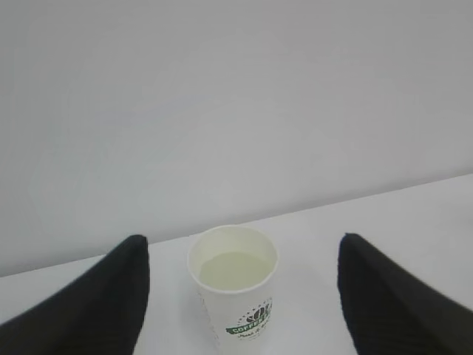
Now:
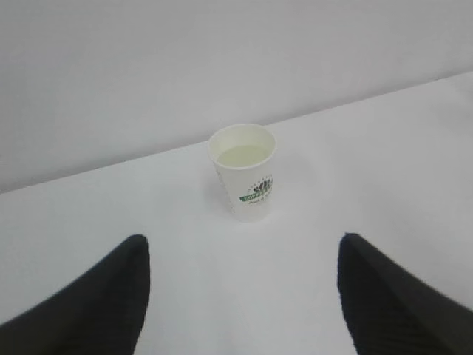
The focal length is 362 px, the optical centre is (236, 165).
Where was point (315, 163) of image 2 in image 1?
[322, 273]
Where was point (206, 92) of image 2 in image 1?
[192, 181]
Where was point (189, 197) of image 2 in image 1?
[161, 316]
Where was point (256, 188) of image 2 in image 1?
[249, 318]
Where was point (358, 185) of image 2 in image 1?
hidden
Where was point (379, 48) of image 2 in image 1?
[387, 140]
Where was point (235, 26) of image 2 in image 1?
[229, 111]
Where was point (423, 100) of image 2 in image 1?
[440, 200]
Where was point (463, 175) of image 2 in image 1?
out of view
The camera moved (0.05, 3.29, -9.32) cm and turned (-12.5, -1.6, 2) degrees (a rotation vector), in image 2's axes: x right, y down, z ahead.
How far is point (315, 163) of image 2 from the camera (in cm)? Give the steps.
Match in image 1: (322, 273)
Lens distortion: small
With the camera's turn undone = (322, 273) rotated by (12.5, 1.6, -2) degrees = (331, 188)
Parallax in y = 188 - 163 = 25 px
Pixels from centre = 188 - 165 = 23 px
Depth = (focal length · move down - pixels from centre · move ahead) / parallax = (362 · 3.29 - 23 · (-9.32)) / 25 = (1190.98 - (-214.36)) / 25 = 1405.34 / 25 = 56.2 cm
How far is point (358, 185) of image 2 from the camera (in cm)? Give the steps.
Match in image 1: hidden, so can't triangulate
Depth ≈ 51.9 cm
